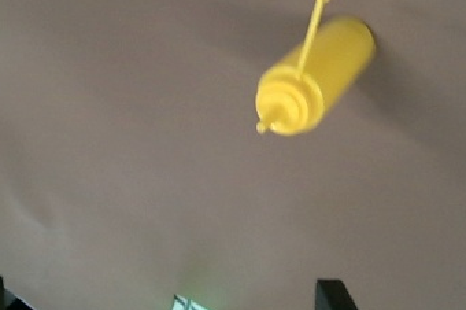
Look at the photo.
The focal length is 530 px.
Tell me whether the hand should shift up or down, as the wrist camera sees it, to point at the yellow squeeze bottle near [303, 85].

up

Project the fingertip-to-yellow squeeze bottle near [303, 85] vector onto the approach axis: how long is it? (in meters)

0.191 meters

sideways move needed to align with the yellow squeeze bottle near [303, 85]? (in meters)

right: 0.081 meters

